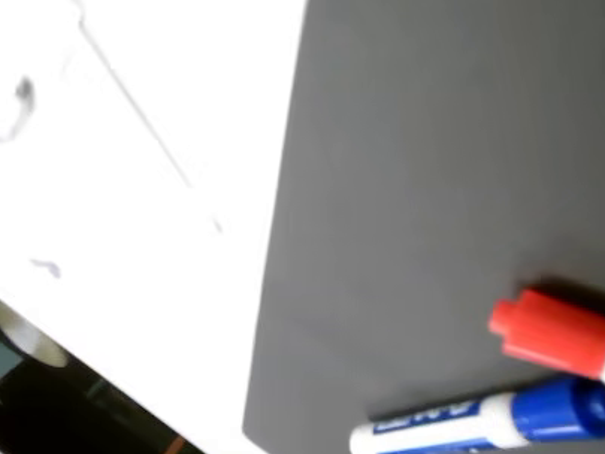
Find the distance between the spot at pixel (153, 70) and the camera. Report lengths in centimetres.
16.7

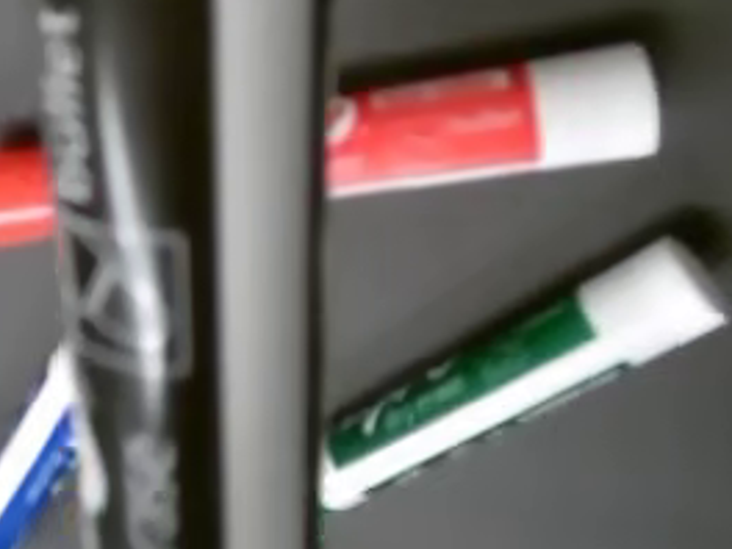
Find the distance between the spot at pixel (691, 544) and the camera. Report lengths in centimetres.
25.6

